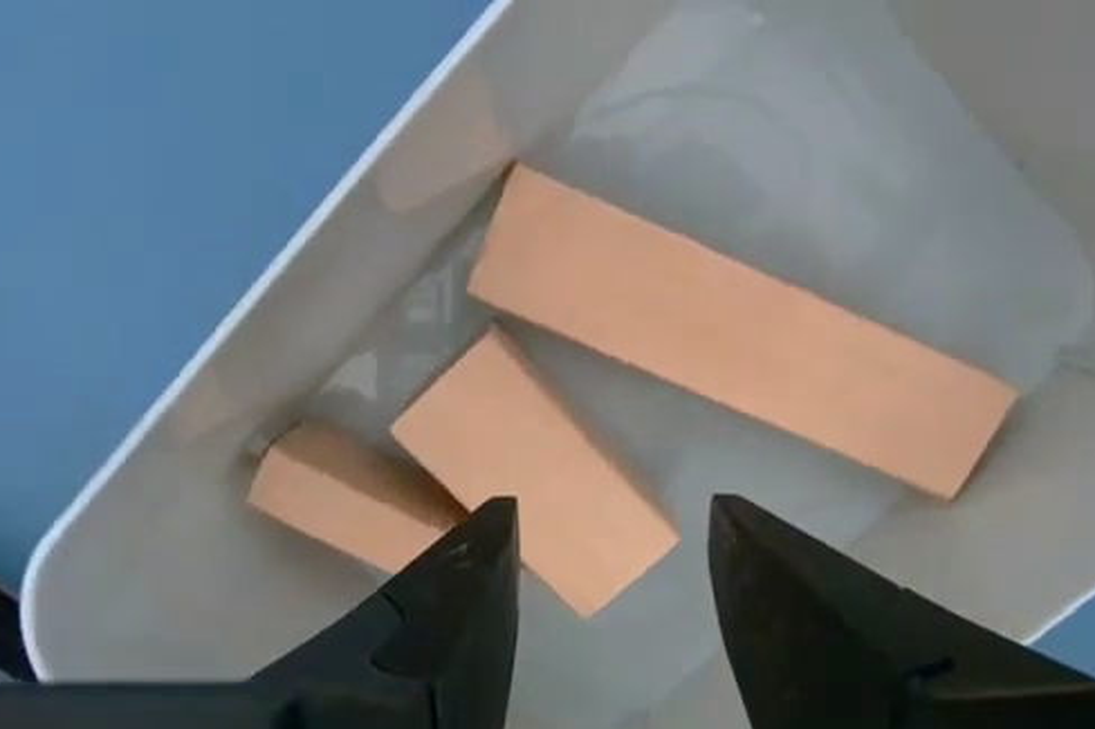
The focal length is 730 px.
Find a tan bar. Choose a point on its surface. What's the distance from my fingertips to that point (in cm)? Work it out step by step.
Where the fingertips would meet: at (612, 538), depth: about 11.0 cm
Tan bar: at (606, 279), depth: about 15.0 cm
Forward = object depth - fingertip depth = 15.0 - 11.0 = 4.0 cm
Right of the fingertips: about 0.3 cm
Down from the fingertips: about -4.6 cm
Straight-line distance = sqrt(forward^2 + right^2 + down^2) = sqrt(4.0^2 + 0.3^2 + (-4.6)^2) = 6.1 cm
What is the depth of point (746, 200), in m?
0.161
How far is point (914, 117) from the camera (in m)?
0.156
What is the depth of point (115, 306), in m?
0.168
